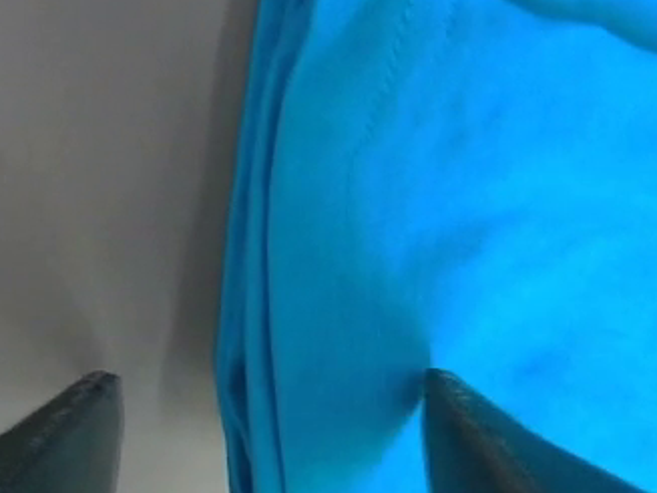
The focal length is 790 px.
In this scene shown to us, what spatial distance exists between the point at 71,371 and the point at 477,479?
81mm

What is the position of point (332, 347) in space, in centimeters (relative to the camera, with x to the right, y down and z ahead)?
(0.1, 1.9, 14.7)

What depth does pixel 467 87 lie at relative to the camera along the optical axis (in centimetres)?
13.7

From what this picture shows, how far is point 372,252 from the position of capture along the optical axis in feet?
0.48

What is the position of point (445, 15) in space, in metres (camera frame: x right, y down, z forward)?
(0.019, -0.037, 0.132)

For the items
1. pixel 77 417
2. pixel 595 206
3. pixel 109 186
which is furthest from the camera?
pixel 595 206

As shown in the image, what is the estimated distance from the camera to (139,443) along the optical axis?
159 millimetres

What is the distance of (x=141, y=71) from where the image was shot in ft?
0.42

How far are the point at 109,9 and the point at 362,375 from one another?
0.08 meters

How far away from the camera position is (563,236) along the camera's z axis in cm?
15.9

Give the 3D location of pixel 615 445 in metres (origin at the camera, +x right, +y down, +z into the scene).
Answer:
(0.067, 0.046, 0.186)

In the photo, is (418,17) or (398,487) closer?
(418,17)

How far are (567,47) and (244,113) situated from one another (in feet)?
0.19

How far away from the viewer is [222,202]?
0.14m

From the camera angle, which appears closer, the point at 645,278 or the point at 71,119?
the point at 71,119

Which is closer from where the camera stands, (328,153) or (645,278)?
(328,153)

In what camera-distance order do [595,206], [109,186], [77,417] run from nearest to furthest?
[77,417]
[109,186]
[595,206]

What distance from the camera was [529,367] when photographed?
170mm

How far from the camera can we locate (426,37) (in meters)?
0.13

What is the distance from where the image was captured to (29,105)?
0.414 ft

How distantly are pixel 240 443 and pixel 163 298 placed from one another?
0.102 ft

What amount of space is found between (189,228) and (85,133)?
25 millimetres

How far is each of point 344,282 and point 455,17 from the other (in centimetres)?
4.9
